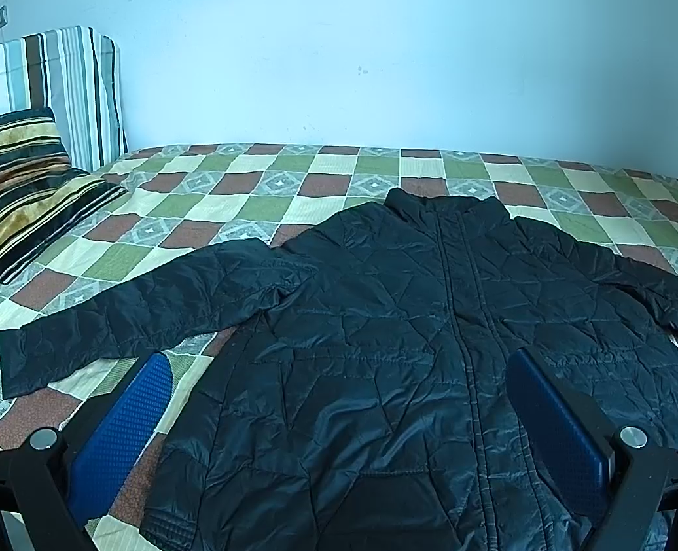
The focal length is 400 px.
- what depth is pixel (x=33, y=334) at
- 414 mm
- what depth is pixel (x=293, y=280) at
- 508 mm
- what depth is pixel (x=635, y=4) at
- 621 mm
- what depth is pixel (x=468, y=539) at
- 225 mm
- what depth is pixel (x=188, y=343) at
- 451 mm
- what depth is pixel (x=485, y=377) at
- 361 mm
